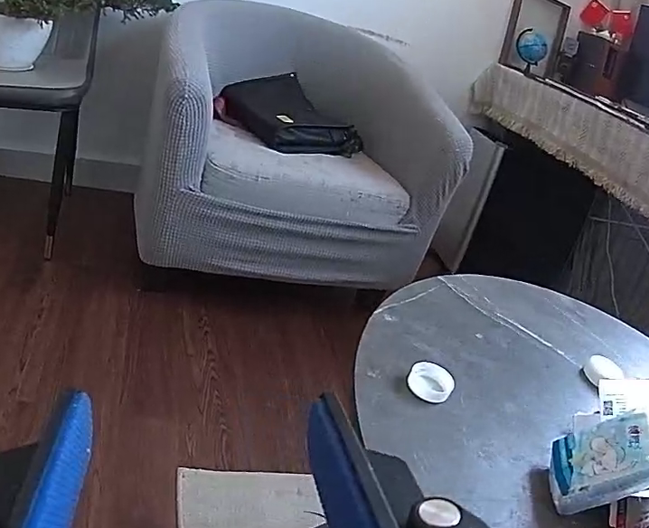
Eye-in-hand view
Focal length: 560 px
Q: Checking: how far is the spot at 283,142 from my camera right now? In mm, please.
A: Roughly 1270 mm from the viewpoint.
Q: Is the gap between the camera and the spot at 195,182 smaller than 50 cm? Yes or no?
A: no
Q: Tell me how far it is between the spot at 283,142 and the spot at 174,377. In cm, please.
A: About 59.0 cm, straight-line.
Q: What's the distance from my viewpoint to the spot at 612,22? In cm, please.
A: Somewhere near 170.9 cm.
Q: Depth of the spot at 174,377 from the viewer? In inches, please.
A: I'd estimate 40.8 in.
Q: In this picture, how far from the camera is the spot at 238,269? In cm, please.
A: Its depth is about 122.4 cm.
